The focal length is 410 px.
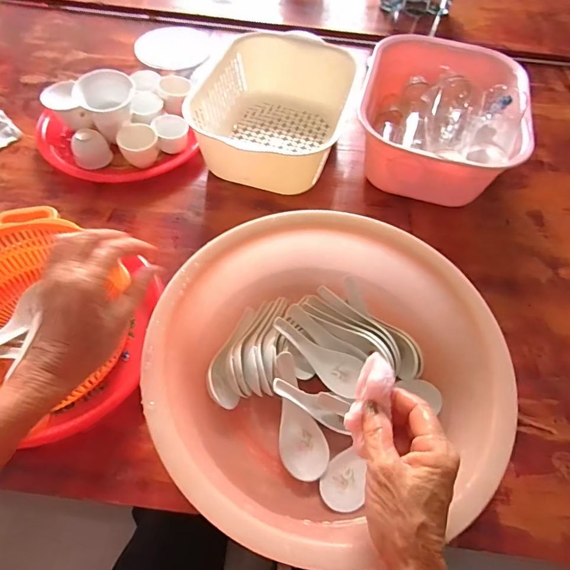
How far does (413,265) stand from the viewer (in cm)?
44.8

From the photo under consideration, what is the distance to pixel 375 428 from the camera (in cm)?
30.1

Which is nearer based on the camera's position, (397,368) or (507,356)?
(507,356)

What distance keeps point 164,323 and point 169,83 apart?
18.98 inches

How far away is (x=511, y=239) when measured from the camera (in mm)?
587

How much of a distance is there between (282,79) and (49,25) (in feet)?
1.801

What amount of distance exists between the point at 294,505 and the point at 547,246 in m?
0.496

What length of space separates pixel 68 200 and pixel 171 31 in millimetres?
484

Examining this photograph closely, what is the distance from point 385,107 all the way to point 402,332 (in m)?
0.415

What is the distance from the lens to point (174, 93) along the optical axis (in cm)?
67.7

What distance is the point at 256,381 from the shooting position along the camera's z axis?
0.422 m

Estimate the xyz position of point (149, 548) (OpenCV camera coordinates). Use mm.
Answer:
(-148, 288, 451)

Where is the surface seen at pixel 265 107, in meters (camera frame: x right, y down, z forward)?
(-0.035, -0.314, 0.731)

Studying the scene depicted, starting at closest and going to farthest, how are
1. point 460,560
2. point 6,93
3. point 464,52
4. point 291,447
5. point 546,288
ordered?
point 291,447
point 546,288
point 464,52
point 6,93
point 460,560

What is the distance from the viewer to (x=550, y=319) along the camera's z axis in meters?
0.524

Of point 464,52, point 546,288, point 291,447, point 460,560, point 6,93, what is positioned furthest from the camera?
point 460,560

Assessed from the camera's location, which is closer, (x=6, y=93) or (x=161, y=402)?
(x=161, y=402)

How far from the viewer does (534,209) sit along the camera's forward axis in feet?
2.064

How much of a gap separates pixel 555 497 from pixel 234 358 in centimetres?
35.5

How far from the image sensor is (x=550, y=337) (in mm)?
510

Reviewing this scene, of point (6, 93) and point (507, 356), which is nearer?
point (507, 356)

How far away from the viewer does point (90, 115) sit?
636 millimetres

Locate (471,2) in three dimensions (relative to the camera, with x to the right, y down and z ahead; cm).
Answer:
(45.7, -69.3, 101.1)
